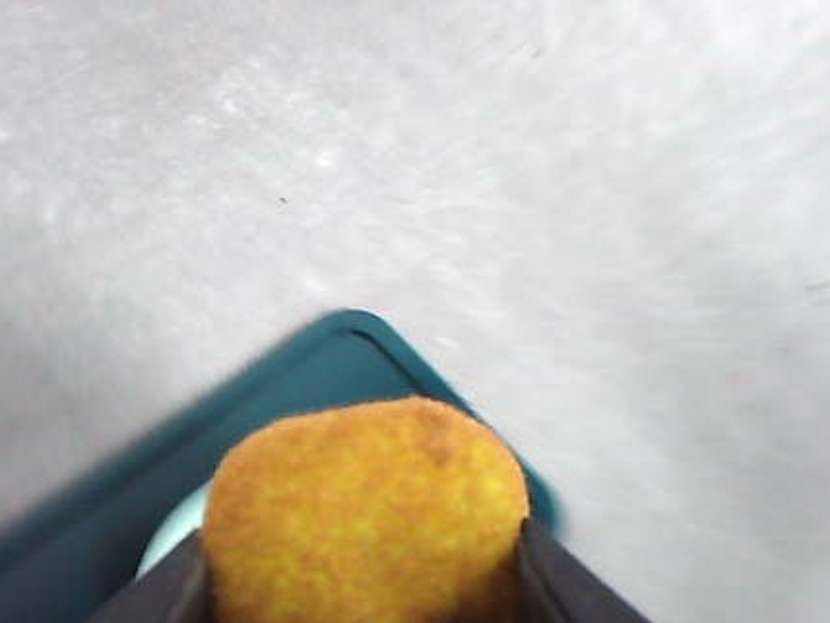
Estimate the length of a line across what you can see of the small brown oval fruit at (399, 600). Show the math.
Real span ≈ 3.5 cm
Opposite edges: (214, 600), (516, 600)
Span in pixels = 516 − 214 = 302 px
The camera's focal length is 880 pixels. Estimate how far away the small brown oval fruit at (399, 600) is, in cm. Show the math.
Depth = focal length × real span / span in pixels = 880 × 3.5 / 302 = 10.2 cm
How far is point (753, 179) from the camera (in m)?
0.583
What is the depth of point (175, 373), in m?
0.431
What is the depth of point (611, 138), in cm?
57.7
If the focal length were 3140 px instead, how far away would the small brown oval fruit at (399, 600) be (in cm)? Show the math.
Depth = focal length × real span / span in pixels = 3140 × 3.5 / 302 = 36.4 cm
